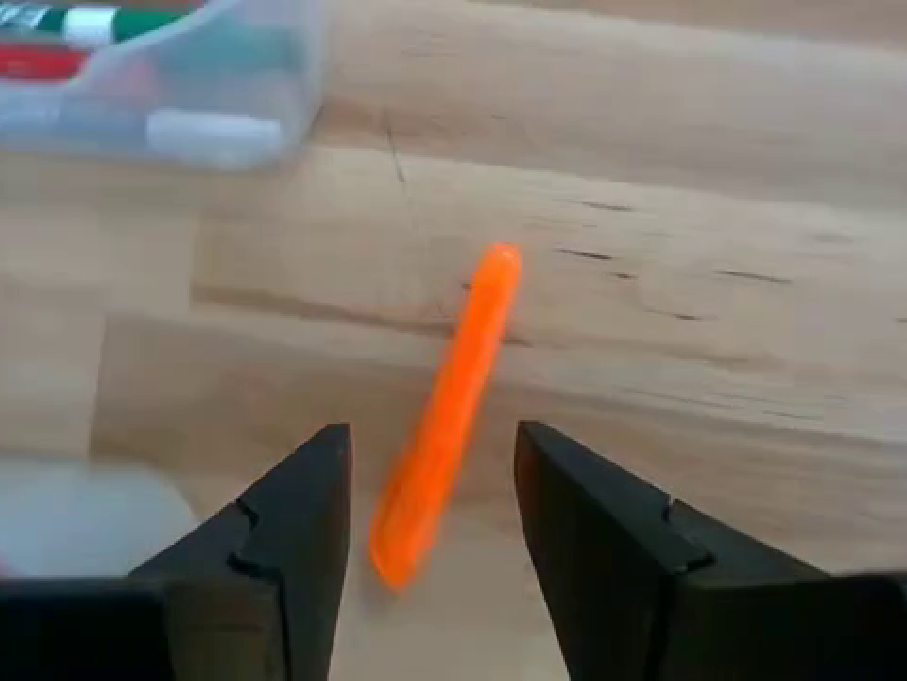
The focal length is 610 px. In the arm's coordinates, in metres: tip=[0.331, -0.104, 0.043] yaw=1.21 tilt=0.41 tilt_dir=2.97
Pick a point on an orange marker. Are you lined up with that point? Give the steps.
Orange marker: pixel (444, 420)
Spot straight below the gripper: (439, 421)
Error right in the image: about 0.001 m
Error up in the image: about 0.000 m
Image right, in the arm's axes = (cos(yaw), sin(yaw)) = (cos(1.21), sin(1.21)) = (0.353, 0.936)
Image up, in the arm's axes = (-sin(yaw), cos(yaw)) = (-0.936, 0.353)
Move = error right * image right + error up * image up = 0.001 * (0.353, 0.936) + 0.000 * (-0.936, 0.353) = (0.000, 0.001) m
Target = tip + move = (0.331, -0.104) + (0.000, 0.001) = (0.331, -0.103) m
Distance to move = sqrt(0.000^2 + 0.001^2) = 0.001 m
Lined up (within 0.02 m)? 0.001 < 0.02, so yes
